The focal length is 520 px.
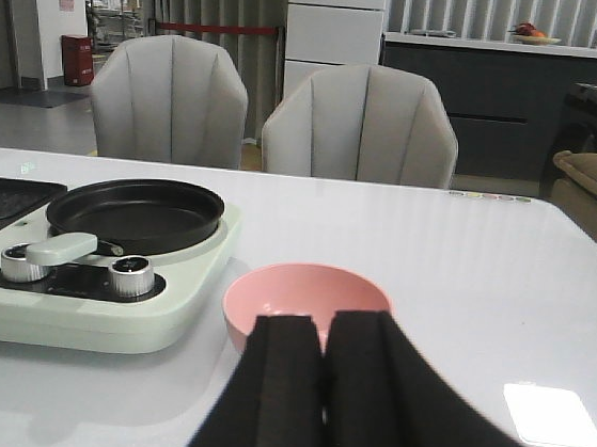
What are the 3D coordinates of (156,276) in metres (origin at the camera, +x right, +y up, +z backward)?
(-0.114, -0.043, -0.426)

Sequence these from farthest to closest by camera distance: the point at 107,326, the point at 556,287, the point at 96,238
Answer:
the point at 556,287, the point at 96,238, the point at 107,326

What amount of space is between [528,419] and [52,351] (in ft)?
1.211

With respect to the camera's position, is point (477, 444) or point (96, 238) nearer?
point (477, 444)

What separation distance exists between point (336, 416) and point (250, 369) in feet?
0.057

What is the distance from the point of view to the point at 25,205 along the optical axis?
0.563m

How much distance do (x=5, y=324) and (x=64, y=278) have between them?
0.049 meters

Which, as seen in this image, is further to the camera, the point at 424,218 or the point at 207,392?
the point at 424,218

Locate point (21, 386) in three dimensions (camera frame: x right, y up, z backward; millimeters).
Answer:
(-200, -118, -392)

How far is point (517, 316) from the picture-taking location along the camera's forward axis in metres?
0.527

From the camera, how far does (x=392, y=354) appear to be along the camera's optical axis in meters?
0.095

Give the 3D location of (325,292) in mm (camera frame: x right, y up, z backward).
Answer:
(23, -61, -460)

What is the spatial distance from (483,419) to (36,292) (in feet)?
1.287

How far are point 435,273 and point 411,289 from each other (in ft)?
0.179

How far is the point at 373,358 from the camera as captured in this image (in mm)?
98

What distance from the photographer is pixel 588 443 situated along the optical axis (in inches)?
14.64

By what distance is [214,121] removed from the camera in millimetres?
1747

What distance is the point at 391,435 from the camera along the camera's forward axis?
80 millimetres

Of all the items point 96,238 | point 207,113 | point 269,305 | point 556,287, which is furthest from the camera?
point 207,113

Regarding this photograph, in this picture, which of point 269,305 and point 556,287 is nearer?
point 269,305

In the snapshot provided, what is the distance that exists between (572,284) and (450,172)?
2.090 ft

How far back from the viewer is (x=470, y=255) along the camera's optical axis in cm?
65.9

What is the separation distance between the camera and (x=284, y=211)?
75.6cm
